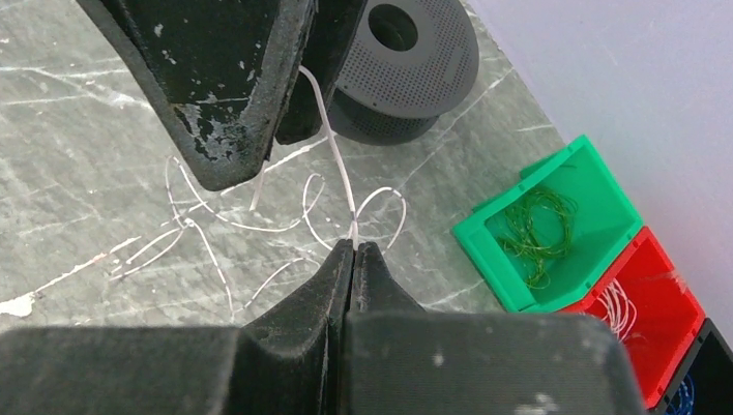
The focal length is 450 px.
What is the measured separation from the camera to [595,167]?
48.2 centimetres

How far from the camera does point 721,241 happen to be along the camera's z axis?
508 mm

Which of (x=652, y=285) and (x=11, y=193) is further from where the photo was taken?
(x=652, y=285)

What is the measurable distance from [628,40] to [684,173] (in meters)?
0.164

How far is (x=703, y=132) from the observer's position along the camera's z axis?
0.467 metres

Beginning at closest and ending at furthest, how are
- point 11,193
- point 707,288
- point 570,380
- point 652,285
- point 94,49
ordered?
point 570,380 < point 11,193 < point 94,49 < point 652,285 < point 707,288

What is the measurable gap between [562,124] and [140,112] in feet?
1.620

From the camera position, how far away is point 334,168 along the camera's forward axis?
1.457 ft

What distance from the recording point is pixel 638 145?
20.63 inches

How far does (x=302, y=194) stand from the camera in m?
0.423

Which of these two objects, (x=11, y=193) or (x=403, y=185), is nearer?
(x=11, y=193)

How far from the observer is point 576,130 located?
0.573 metres

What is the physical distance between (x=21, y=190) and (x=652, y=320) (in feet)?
2.082

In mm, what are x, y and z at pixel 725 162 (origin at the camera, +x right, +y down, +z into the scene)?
(383, -48, 466)

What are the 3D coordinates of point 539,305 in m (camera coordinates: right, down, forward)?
(0.168, 0.095, 0.432)

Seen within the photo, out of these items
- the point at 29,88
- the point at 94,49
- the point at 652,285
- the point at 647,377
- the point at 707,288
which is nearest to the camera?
the point at 29,88

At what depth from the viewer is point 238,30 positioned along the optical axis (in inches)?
3.10

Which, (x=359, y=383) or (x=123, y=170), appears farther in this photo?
(x=123, y=170)

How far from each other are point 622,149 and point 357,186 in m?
0.340

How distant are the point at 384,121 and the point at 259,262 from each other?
0.178m

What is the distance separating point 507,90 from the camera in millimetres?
572

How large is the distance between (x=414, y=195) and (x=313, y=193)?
11.0cm

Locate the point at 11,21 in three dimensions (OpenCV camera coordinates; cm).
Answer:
(-29.1, -15.3, 36.6)
